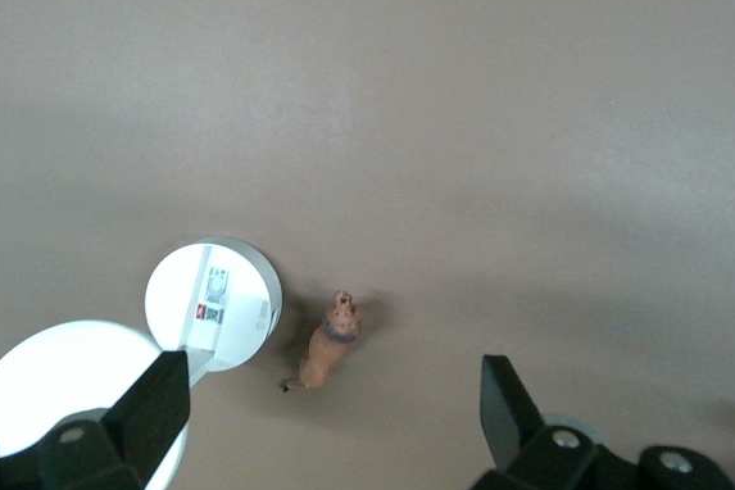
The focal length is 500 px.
Seen from the wrist camera, the lion statue located at (329, 343) is offset from the fingertips by two centimetres to the left.
The camera is separated from the lion statue located at (329, 343) by forty centimetres.
